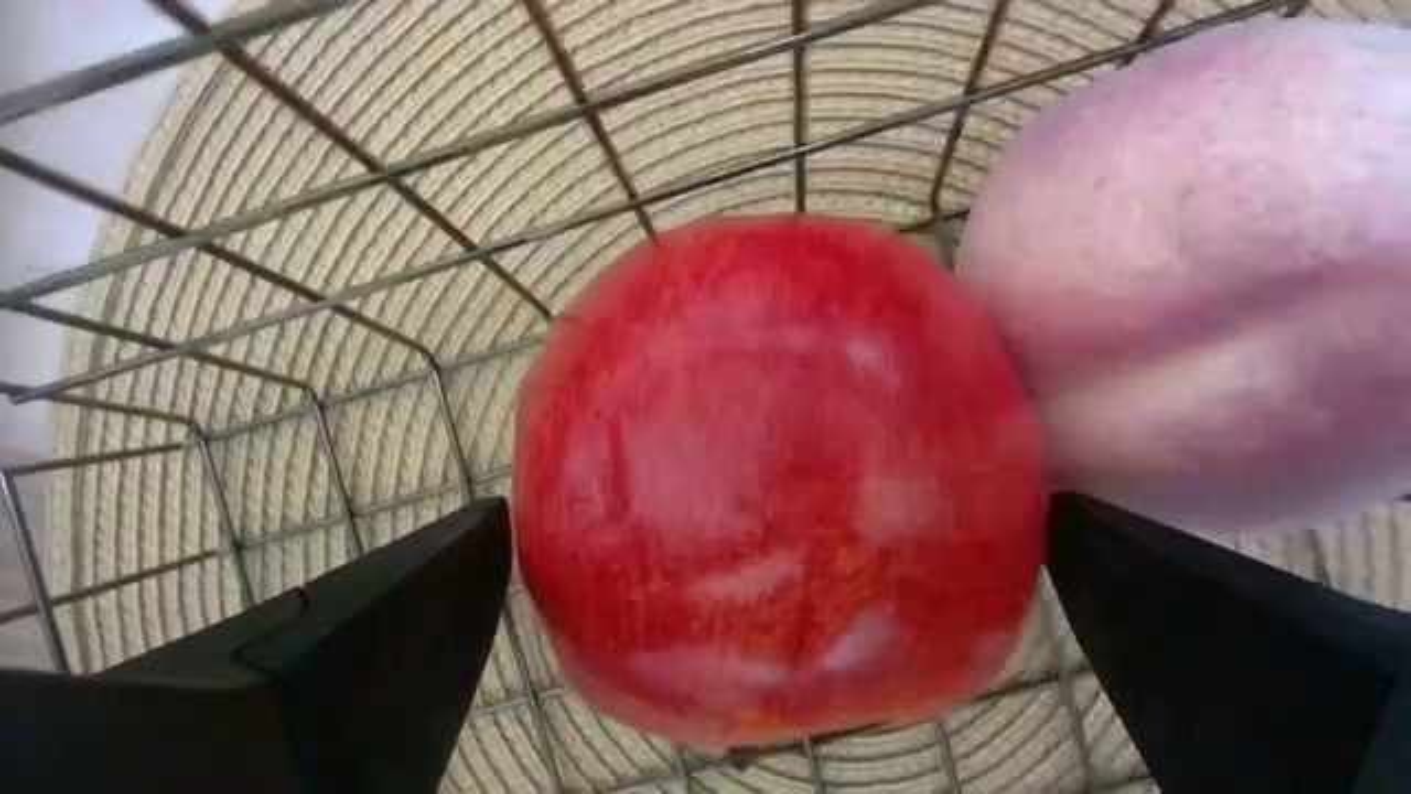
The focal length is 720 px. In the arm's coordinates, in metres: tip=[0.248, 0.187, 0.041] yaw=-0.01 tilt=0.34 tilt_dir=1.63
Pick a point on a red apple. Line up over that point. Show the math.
Red apple: pixel (772, 475)
Spot straight below the gripper: (777, 529)
Offset right in the image ~ -0.002 m
Offset up in the image ~ 0.011 m
Image right, in the arm's axes = (cos(yaw), sin(yaw)) = (cos(-0.01), sin(-0.01)) = (1.000, -0.010)
Image up, in the arm's axes = (-sin(yaw), cos(yaw)) = (0.010, 1.000)
Move = offset right * image right + offset up * image up = -0.002 * (1.000, -0.010) + 0.011 * (0.010, 1.000) = (-0.002, 0.011) m
Target = tip + move = (0.248, 0.187) + (-0.002, 0.011) = (0.246, 0.198) m
Length of the move = sqrt((-0.002)**2 + 0.011**2) = 0.011 m
Lined up to begin with (within 0.02 m)? 0.011 < 0.02, so yes
